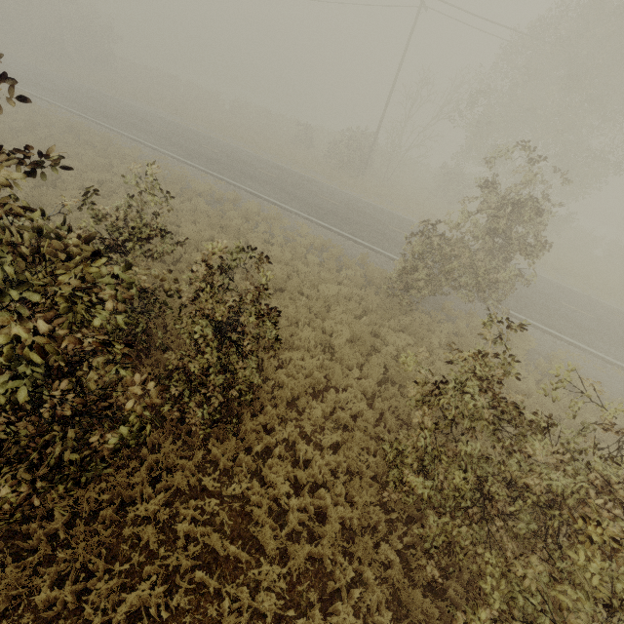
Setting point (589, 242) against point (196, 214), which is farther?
point (589, 242)

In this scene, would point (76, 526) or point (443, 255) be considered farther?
point (443, 255)

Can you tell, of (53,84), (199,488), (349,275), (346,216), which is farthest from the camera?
(53,84)

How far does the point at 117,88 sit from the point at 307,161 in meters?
20.8

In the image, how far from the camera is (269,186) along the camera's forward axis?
765 inches

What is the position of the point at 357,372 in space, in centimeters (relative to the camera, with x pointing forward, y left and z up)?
(880, -128, -172)

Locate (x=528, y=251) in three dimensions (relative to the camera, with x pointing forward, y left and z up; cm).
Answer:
(1029, -715, 201)

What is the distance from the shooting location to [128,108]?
85.8ft

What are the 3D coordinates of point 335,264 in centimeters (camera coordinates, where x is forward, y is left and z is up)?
(1405, -108, 213)

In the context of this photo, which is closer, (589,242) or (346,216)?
(346,216)

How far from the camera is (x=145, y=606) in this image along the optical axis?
458cm

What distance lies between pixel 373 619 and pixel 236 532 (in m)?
2.61

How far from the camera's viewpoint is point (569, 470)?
418cm

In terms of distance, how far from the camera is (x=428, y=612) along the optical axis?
5.09m

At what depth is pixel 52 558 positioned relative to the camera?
186 inches

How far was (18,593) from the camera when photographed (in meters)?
4.26

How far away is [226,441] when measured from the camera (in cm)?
662

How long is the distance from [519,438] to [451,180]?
1043 inches

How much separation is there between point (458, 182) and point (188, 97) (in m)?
34.6

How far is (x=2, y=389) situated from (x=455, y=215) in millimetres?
29187

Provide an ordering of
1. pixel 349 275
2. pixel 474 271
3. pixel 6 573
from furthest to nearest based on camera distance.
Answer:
1. pixel 349 275
2. pixel 474 271
3. pixel 6 573

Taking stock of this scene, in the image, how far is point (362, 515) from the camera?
20.6ft
